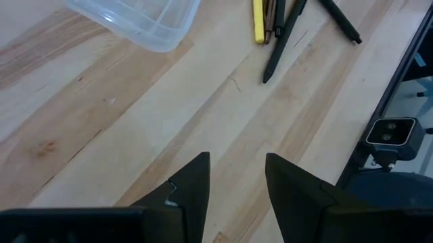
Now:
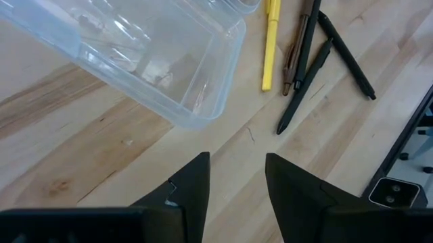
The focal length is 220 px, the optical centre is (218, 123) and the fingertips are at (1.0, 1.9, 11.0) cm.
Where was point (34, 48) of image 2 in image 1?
out of view
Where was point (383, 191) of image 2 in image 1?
[380, 131]
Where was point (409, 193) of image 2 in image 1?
[405, 127]
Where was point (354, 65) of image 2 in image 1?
[335, 10]
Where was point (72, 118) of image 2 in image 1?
[49, 79]
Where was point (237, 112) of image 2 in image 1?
[219, 63]
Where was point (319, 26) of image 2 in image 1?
out of view
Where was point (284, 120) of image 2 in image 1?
[269, 69]
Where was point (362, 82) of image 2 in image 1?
[346, 25]
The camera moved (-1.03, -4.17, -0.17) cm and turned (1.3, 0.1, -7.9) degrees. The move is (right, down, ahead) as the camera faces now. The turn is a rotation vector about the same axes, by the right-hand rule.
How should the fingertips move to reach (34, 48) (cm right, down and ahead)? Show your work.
In image 1: out of view, so can't triangulate
Depth ≈ 15.3 cm
Right of the camera ≈ -13.0 cm
Down from the camera ≈ -5.3 cm
From the fingertips = (right, down, depth) - fingertips = (-13.0, -5.3, 15.3) - (1.0, 1.9, 11.0) = (-14.0, -7.2, 4.3) cm
Would closing now pinch that exact spot? no
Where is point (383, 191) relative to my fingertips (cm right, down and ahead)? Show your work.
In image 1: (380, 131)
Lens distortion: small
Without the rotation = (380, 131) rotated by (-1.3, -0.1, 7.9) degrees = (377, 158)
Disparity in y = 158 - 191 = -33 px
Pixels from centre = 158 - 123 = 35 px
Depth = (focal length · move down - pixels from centre · move ahead) / disparity = (220 · (-4.17) - 35 · (-0.17)) / (-33) = (-917.4 - (-5.95)) / (-33) = -911.45 / (-33) = 27.6 cm
Right of the camera ≈ 21.1 cm
Down from the camera ≈ 8.6 cm
From the fingertips = (right, down, depth) - fingertips = (21.1, 8.6, 27.6) - (1.0, 1.9, 11.0) = (20.1, 6.7, 16.6) cm
Would closing now pinch that exact spot? no
